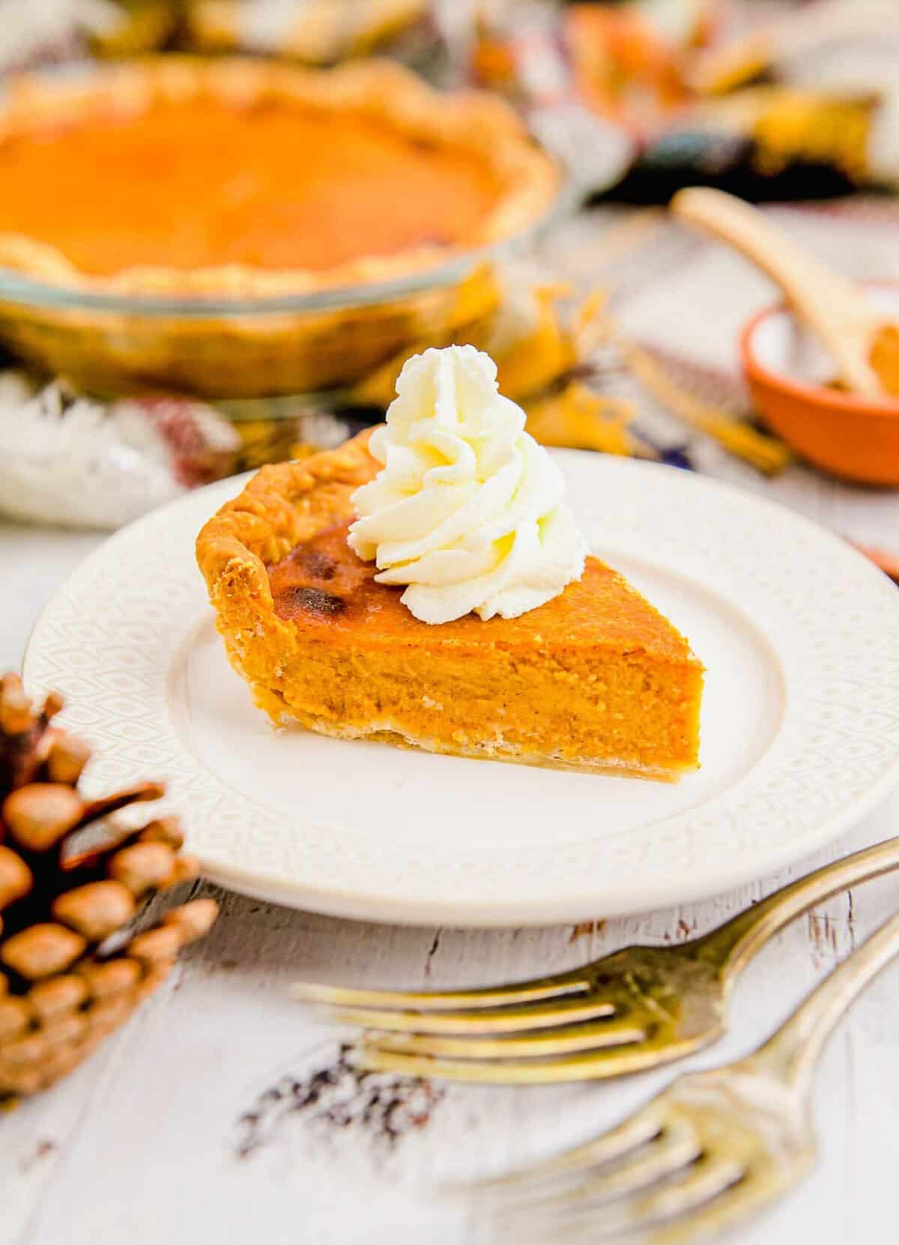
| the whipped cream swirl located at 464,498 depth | 46.2cm. |
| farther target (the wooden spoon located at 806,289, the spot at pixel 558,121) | The spot at pixel 558,121. |
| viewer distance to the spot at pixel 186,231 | 68.3cm. |
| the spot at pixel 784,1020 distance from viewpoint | 38.6cm. |
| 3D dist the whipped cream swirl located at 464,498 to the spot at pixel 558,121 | 40.7cm. |
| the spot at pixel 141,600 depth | 48.7cm. |
